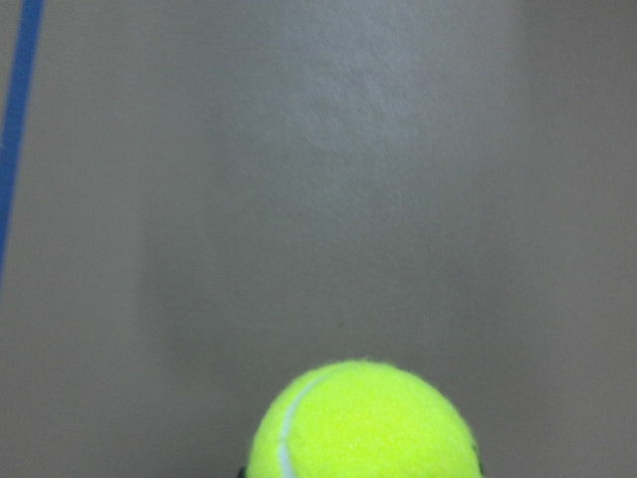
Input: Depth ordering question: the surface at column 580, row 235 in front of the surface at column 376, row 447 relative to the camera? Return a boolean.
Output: false
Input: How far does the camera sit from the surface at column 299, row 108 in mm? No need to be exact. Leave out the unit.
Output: 238
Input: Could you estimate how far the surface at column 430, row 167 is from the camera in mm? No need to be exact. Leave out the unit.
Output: 234
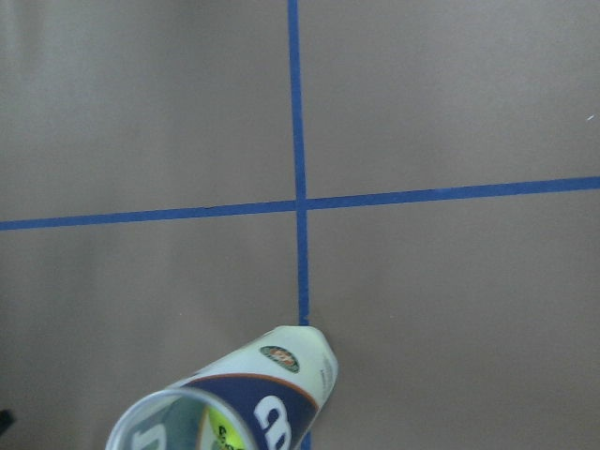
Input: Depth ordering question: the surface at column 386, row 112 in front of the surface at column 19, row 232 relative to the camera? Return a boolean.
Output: true
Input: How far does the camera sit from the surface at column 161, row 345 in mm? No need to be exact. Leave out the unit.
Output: 431
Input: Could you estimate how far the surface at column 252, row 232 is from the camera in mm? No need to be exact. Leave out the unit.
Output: 413
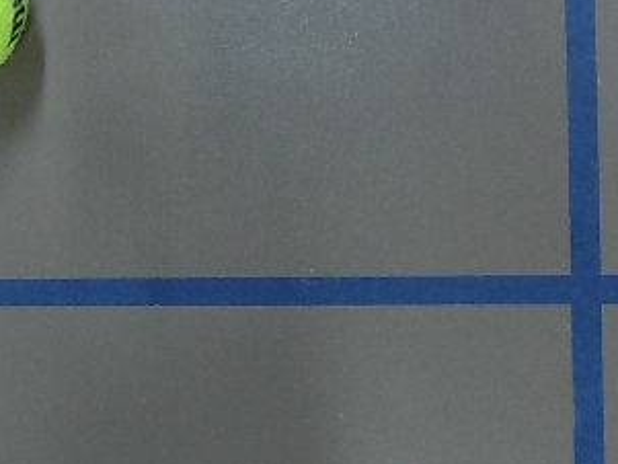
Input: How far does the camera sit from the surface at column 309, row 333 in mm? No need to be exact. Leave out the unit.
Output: 337
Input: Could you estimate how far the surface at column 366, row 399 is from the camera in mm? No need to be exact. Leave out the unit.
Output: 334
